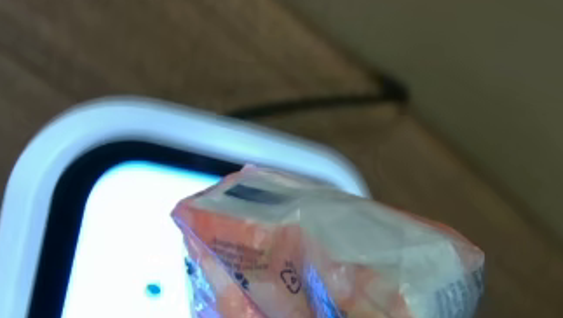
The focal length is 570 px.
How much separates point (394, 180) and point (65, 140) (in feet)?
0.606

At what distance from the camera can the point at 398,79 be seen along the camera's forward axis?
0.280m

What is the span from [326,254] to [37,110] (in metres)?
0.152

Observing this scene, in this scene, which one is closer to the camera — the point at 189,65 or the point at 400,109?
the point at 189,65

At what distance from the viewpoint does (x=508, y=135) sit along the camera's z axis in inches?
10.90

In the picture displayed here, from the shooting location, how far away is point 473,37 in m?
0.240

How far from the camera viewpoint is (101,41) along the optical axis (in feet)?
0.736

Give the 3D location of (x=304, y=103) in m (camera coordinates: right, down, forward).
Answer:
(0.011, -0.025, 0.262)

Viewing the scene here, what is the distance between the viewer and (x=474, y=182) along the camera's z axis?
306 mm

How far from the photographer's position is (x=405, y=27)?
0.830 ft

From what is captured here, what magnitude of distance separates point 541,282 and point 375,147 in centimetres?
13.8

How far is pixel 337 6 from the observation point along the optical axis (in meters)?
0.261

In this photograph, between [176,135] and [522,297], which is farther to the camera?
[522,297]

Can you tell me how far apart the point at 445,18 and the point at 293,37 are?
0.070 meters

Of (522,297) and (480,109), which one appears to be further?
(522,297)

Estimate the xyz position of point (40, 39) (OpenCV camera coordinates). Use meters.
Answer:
(-0.081, -0.041, 0.214)

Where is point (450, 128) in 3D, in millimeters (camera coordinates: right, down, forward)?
(90, -17, 292)

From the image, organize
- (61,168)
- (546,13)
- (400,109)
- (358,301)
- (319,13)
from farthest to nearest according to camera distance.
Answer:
1. (400,109)
2. (319,13)
3. (546,13)
4. (61,168)
5. (358,301)

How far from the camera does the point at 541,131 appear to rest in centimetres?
26.4

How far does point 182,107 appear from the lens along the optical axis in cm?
23.3

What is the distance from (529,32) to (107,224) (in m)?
0.182

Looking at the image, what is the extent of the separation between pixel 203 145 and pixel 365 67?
0.545ft

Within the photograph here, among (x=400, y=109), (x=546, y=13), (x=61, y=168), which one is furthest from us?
(x=400, y=109)
